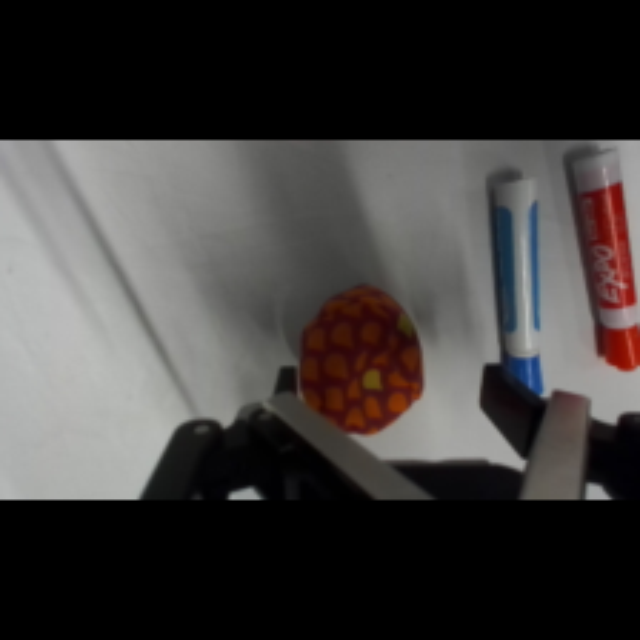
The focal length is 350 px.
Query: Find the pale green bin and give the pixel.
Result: not found
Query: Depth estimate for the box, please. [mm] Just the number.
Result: not visible
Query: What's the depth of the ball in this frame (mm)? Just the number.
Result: 155
